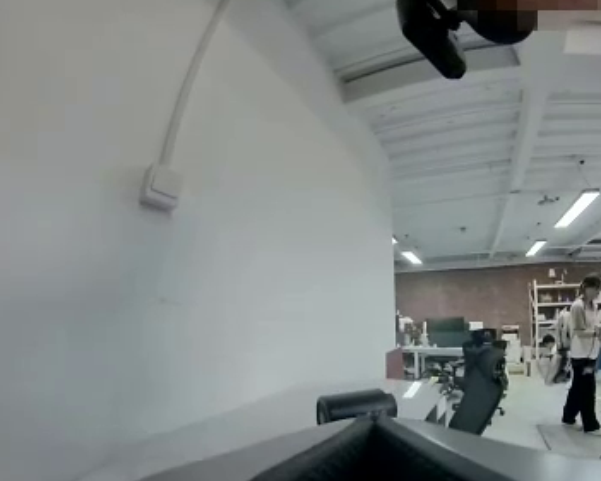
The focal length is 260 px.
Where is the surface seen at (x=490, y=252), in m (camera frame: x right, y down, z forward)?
(3.294, 0.091, 3.762)

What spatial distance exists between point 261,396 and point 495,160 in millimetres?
2872

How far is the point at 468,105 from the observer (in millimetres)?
1660

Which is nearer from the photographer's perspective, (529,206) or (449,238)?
(529,206)

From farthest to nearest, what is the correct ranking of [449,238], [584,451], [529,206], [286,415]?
[449,238]
[529,206]
[584,451]
[286,415]

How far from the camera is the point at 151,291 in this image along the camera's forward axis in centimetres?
57.5

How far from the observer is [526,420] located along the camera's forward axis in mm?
1678

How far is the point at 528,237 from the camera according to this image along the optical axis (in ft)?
11.177

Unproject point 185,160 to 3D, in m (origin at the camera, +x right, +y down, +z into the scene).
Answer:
(-0.309, -0.219, 0.705)

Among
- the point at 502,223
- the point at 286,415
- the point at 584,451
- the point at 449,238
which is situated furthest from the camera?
the point at 449,238

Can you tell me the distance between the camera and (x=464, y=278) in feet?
12.873

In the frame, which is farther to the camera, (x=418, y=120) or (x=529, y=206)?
(x=529, y=206)

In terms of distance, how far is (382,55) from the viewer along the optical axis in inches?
57.43

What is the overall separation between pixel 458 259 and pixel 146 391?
497.5 centimetres

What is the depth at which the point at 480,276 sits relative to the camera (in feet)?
12.485

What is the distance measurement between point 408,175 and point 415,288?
2.388m

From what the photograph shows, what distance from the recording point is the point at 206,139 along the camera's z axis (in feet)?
2.522

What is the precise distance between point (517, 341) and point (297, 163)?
4.752 m

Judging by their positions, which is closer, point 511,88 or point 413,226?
point 511,88

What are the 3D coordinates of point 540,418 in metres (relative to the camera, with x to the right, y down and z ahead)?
(2.589, 1.917, 1.612)

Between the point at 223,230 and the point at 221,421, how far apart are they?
0.526 m

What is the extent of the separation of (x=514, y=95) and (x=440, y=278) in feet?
11.151

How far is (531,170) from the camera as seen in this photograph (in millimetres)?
2147
